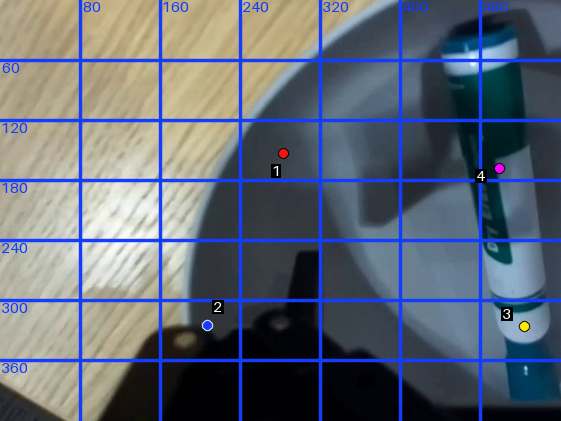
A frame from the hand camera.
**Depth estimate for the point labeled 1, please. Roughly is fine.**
0.15 m.

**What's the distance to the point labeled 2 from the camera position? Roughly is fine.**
0.13 m.

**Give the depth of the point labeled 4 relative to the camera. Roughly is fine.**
0.15 m.

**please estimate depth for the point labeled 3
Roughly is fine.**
0.17 m.

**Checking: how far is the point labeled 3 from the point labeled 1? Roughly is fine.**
0.09 m.

